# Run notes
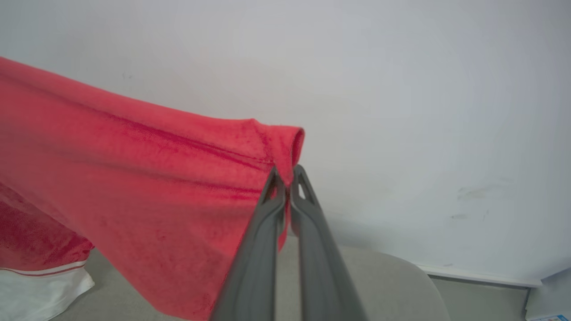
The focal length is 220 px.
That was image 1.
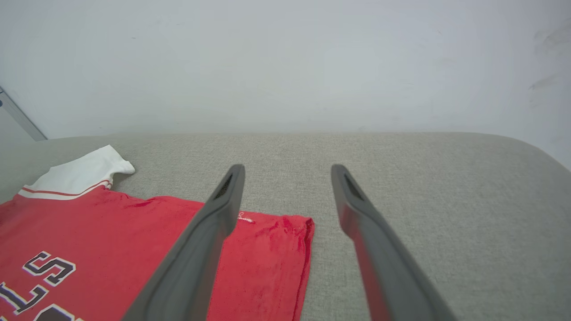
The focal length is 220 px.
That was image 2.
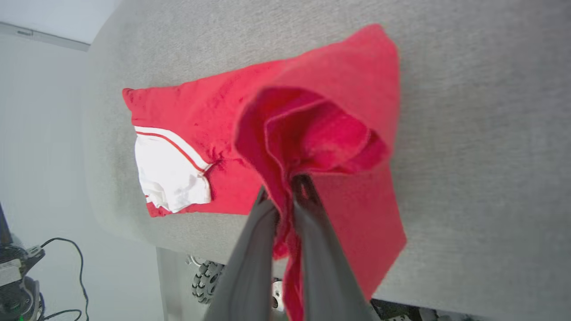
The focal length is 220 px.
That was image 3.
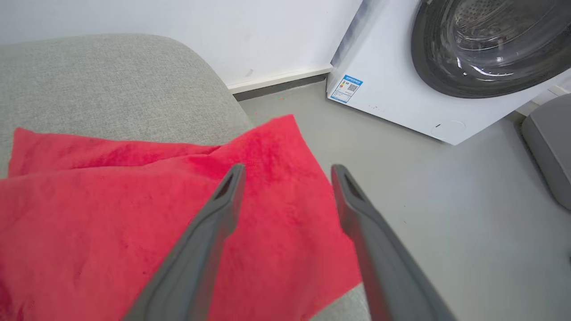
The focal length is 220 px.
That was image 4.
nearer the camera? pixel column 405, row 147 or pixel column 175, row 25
Pixel column 175, row 25.

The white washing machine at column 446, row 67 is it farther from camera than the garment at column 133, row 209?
Yes.

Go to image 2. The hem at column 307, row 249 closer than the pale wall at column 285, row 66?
Yes.

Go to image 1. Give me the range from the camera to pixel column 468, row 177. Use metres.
About 0.464 metres.

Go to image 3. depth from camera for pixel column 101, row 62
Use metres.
About 0.462 metres.

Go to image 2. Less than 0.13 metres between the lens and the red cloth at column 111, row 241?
No.

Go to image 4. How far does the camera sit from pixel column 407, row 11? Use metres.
About 0.563 metres.

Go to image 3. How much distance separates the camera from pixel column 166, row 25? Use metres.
About 0.299 metres.

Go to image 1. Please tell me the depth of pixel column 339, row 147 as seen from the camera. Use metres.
About 0.444 metres.

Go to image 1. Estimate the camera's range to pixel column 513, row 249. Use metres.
About 0.579 metres.

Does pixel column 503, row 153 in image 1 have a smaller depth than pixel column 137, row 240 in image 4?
No.

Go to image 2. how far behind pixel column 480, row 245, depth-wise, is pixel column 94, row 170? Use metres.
About 0.144 metres.

